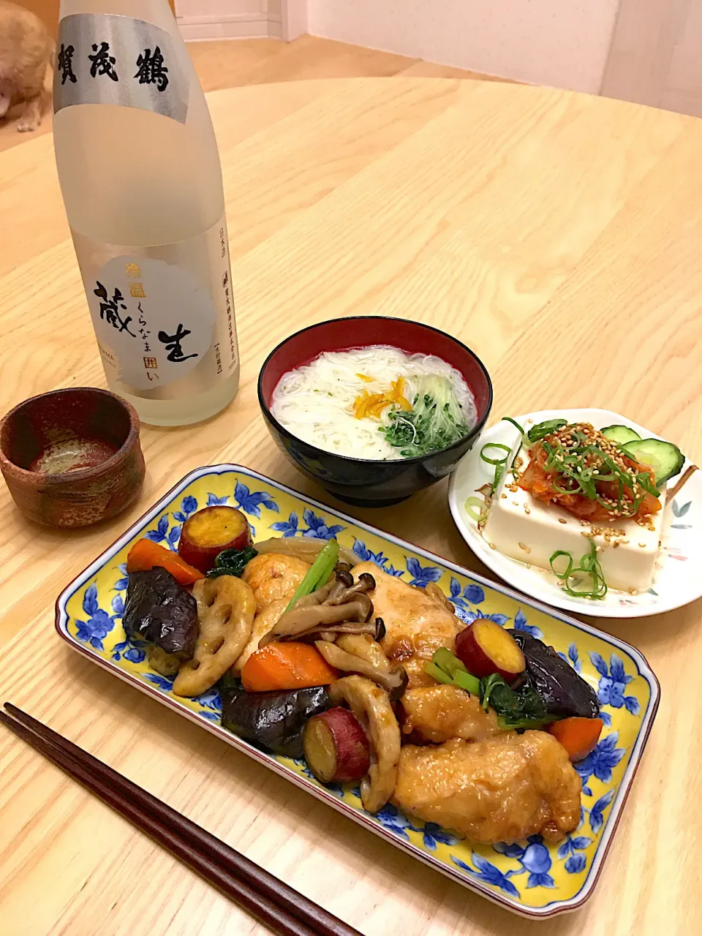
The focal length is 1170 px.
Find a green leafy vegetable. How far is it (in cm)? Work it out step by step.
Location: (491, 692)
Edges: (431, 660), (552, 721)
Span in pixels = √((552 - 431)² + (721 - 660)²) = 136 px
Real span ≈ 5.7 cm
Depth = focal length × real span / span in pixels = 1170 × 5.7 / 136 = 49.0 cm
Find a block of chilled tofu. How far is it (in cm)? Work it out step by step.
Location: (571, 535)
Edges: (488, 513), (654, 560)
Span in pixels = √((654 - 488)² + (560 - 513)²) = 173 px
Real span ≈ 8.4 cm
Depth = focal length × real span / span in pixels = 1170 × 8.4 / 173 = 56.8 cm
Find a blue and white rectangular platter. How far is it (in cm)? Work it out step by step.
Location: (473, 600)
Edges: (122, 539), (622, 806)
Span in pixels = √((622 - 122)² + (806 - 539)²) = 567 px
Real span ≈ 25.4 cm
Depth = focal length × real span / span in pixels = 1170 × 25.4 / 567 = 52.4 cm
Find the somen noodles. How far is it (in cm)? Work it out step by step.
Location: (375, 404)
Edges: (273, 400), (474, 407)
Span in pixels = √((474 - 273)² + (407 - 400)²) = 201 px
Real span ≈ 10.8 cm
Depth = focal length × real span / span in pixels = 1170 × 10.8 / 201 = 62.9 cm
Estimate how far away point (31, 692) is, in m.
0.528
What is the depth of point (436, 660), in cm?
50.2
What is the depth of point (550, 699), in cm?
49.4
